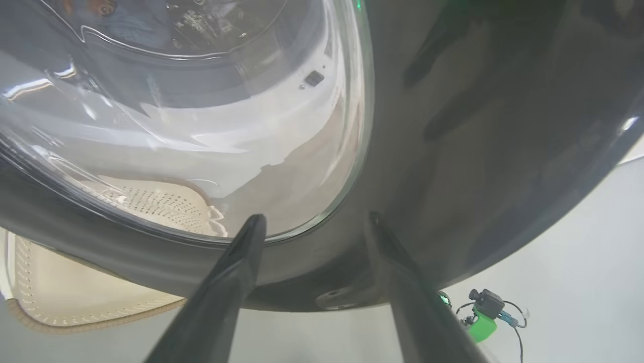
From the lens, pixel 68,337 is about 37.7cm away.
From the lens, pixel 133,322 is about 44.2cm away.
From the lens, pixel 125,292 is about 45.4cm away.
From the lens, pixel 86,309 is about 40.6cm away.
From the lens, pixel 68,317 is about 38.3cm away.
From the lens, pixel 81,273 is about 42.2cm away.
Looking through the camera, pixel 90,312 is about 40.7cm away.
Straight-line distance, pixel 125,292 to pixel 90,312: 5.7cm.
